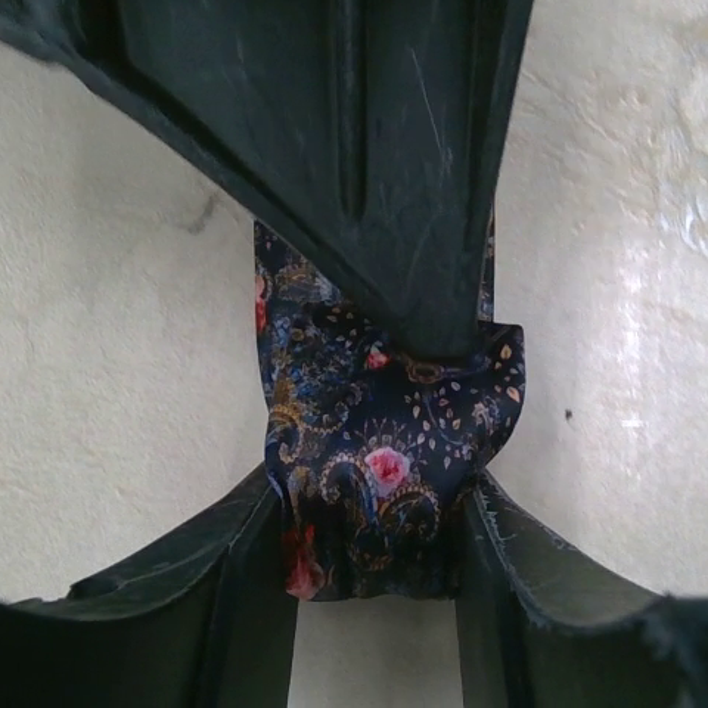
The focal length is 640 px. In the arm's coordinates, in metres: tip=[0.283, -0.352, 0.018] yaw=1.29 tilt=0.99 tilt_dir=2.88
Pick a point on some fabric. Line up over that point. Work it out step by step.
Fabric: pixel (388, 428)
Spot straight below the gripper: (380, 461)
Offset right in the picture ≈ 0.004 m
Offset up in the picture ≈ 0.006 m
Picture right, in the arm's axes = (cos(yaw), sin(yaw)) = (cos(1.29), sin(1.29)) = (0.277, 0.961)
Picture up, in the arm's axes = (-sin(yaw), cos(yaw)) = (-0.961, 0.277)
Move = offset right * picture right + offset up * picture up = 0.004 * (0.277, 0.961) + 0.006 * (-0.961, 0.277) = (-0.005, 0.006) m
New position = tip + move = (0.283, -0.352) + (-0.005, 0.006) = (0.278, -0.346) m
Distance to move = sqrt((-0.005)^2 + 0.006^2) = 0.008 m
Lined up to begin with (within 0.02 m)? 0.008 < 0.02, so yes
